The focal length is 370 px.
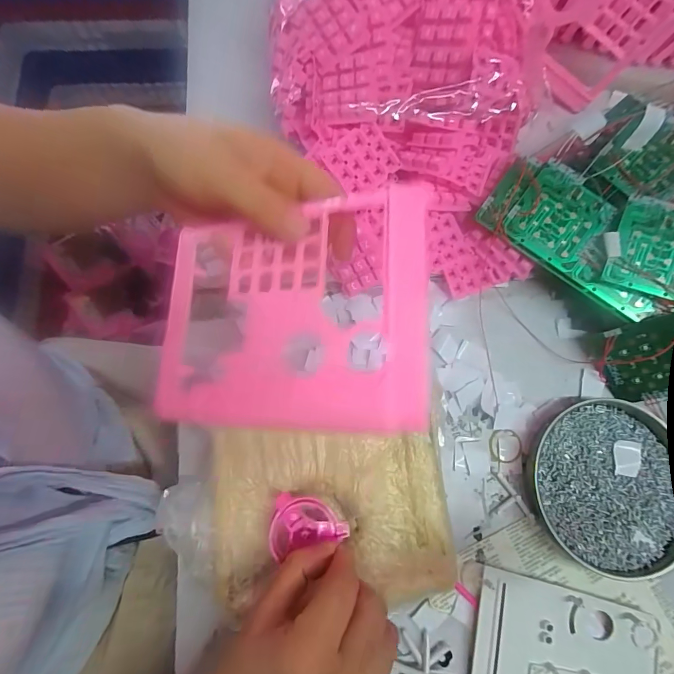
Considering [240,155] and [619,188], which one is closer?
[240,155]

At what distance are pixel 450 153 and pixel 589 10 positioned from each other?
20.6 centimetres

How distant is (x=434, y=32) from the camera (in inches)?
12.54

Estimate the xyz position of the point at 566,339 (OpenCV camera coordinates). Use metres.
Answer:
(0.222, 0.003, 0.348)

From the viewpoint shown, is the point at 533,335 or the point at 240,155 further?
the point at 533,335

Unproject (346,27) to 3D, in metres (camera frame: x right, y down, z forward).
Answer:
(0.009, -0.258, 0.309)

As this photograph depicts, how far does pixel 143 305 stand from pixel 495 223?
35.77 inches

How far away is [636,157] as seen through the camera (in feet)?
1.034

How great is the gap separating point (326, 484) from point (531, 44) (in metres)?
0.436

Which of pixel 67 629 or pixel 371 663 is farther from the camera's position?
pixel 67 629

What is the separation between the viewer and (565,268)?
313 mm

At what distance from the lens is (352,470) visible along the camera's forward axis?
0.943ft

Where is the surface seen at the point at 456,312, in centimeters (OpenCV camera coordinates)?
(11.4, -2.2, 34.7)

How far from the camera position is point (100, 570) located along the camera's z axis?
11.49 inches

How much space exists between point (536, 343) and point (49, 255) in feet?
3.516

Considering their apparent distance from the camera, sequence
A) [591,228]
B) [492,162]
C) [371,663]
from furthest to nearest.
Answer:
[492,162] → [591,228] → [371,663]

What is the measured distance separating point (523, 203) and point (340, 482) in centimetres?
28.3

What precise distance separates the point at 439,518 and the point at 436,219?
0.254m

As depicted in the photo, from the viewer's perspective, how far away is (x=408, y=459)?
289mm

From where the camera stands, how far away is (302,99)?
33.1 cm

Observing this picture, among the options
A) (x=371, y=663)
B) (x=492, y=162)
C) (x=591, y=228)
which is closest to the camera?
(x=371, y=663)

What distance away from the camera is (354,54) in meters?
0.317

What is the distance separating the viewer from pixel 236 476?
0.921ft
